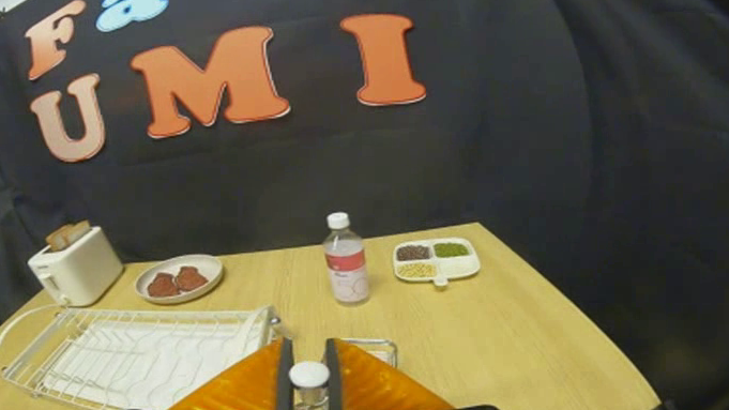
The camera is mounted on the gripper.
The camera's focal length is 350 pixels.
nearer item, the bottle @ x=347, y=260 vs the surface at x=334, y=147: the bottle @ x=347, y=260
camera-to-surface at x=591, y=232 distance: 933 mm
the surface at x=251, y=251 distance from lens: 869 mm
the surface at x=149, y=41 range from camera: 655 mm
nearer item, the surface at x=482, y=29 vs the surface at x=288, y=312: the surface at x=288, y=312
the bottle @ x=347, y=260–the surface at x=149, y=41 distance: 759 mm
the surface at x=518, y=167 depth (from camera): 853 mm
